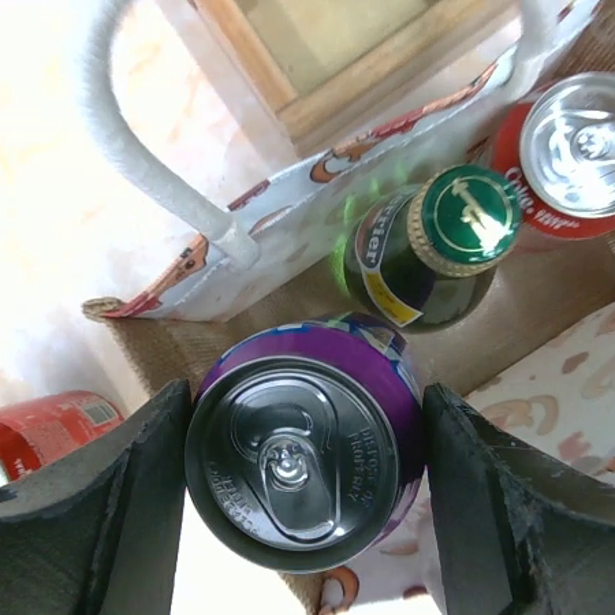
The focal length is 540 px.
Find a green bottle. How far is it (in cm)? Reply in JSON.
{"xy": [425, 252], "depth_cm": 13.8}
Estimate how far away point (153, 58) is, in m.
0.328
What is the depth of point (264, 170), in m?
0.324
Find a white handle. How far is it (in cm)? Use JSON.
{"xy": [112, 133], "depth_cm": 12.0}
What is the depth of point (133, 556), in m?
0.093
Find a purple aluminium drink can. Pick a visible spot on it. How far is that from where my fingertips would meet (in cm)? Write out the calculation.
Where the fingertips would meet: pixel (312, 397), depth ≈ 14.9 cm
Purple aluminium drink can: pixel (304, 463), depth ≈ 12.5 cm
Ahead = object depth − fingertip depth = 12.5 − 14.9 = -2.4 cm
Right of the fingertips ≈ -0.2 cm
Down from the fingertips ≈ 1.2 cm
Distance = √(ahead² + right² + down²) = √((-2.4)² + (-0.2)² + 1.2²) = 2.7 cm
